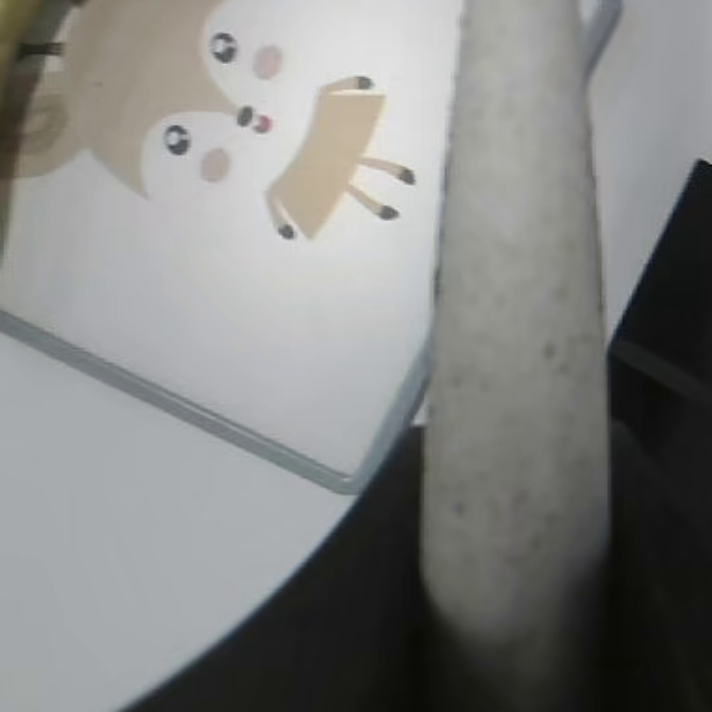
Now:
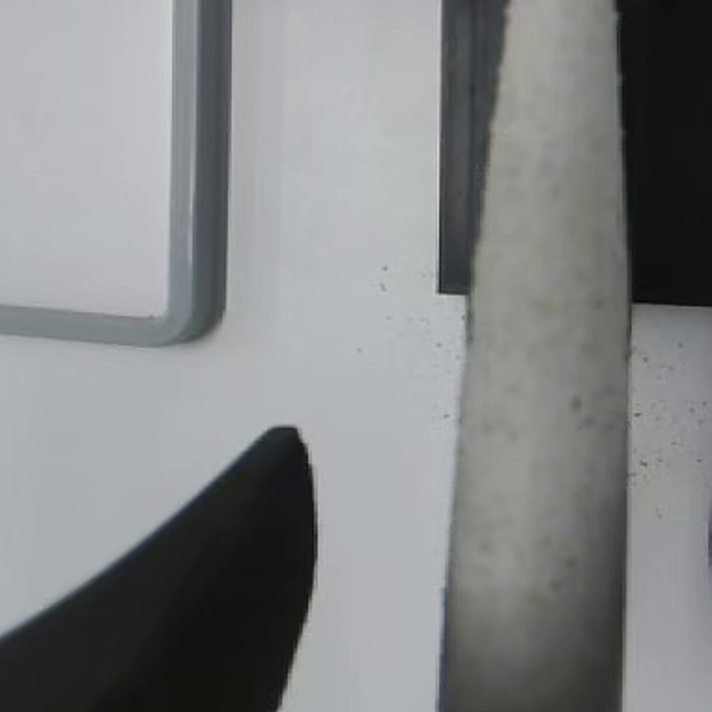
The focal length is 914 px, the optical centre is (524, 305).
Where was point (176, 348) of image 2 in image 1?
[348, 490]
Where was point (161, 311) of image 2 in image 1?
[351, 474]
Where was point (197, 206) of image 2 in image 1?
[406, 414]
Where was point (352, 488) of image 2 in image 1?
hidden
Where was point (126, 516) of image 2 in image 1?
[264, 585]
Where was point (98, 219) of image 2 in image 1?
[338, 397]
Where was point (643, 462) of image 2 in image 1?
hidden
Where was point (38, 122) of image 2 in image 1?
[326, 325]
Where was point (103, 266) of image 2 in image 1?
[328, 426]
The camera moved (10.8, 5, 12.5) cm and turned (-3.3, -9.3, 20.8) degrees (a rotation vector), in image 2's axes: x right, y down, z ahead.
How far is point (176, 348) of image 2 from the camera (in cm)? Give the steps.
Same point in image 1: (348, 490)
Lens distortion: small
With the camera's turn undone = (348, 490) rotated by (3.3, 9.3, -20.8) degrees = (562, 458)
Parallax in x = 562 - 176 = 386 px
Pixels from centre = 562 - 524 = 38 px
Depth = (focal length × move right - pixels from centre × move ahead) / parallax = (914 × 10.8 - 38 × 12.5) / 386 = (9871.2 - 475) / 386 = 9396.2 / 386 = 24.3 cm
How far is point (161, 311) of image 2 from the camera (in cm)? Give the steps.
Same point in image 1: (351, 474)
Lens distortion: small
With the camera's turn undone = (351, 474) rotated by (3.3, 9.3, -20.8) degrees = (559, 442)
Parallax in x = 559 - 161 = 398 px
Pixels from centre = 559 - 524 = 35 px
Depth = (focal length × move right - pixels from centre × move ahead) / parallax = (914 × 10.8 - 35 × 12.5) / 398 = (9871.2 - 437.5) / 398 = 9433.7 / 398 = 23.7 cm
